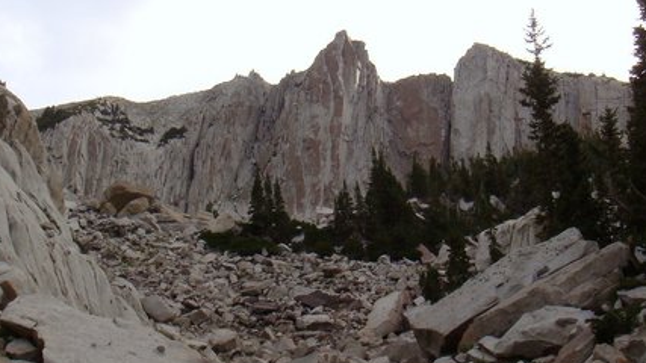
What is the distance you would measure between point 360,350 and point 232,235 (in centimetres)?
3082

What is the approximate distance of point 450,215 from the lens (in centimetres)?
7632

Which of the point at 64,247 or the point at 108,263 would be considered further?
the point at 108,263

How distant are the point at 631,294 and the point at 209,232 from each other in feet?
149

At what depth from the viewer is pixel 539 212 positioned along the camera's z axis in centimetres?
4251

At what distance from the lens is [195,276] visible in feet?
172

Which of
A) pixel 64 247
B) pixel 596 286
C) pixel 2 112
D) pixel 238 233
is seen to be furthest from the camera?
pixel 238 233

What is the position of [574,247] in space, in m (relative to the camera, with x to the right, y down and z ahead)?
(7.98, 2.09, 28.47)

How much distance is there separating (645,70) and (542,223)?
1189 centimetres

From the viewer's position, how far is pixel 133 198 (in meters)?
75.6

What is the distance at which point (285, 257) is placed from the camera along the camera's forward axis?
2408 inches

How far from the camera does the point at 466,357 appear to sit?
82.7 ft

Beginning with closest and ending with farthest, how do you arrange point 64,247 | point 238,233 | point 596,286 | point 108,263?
point 596,286
point 64,247
point 108,263
point 238,233

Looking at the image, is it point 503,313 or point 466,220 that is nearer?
point 503,313

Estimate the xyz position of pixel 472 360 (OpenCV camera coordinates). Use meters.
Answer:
(4.01, 4.78, 24.24)

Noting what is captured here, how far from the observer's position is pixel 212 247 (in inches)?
2454

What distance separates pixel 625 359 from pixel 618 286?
701cm

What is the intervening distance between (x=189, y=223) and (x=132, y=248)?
12041 millimetres

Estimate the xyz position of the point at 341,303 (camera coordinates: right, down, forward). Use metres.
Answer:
(0.98, 6.38, 47.94)

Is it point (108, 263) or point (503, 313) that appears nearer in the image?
point (503, 313)

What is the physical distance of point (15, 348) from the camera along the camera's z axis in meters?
14.3

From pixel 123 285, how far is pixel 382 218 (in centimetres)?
3149

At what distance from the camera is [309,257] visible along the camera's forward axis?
200 ft
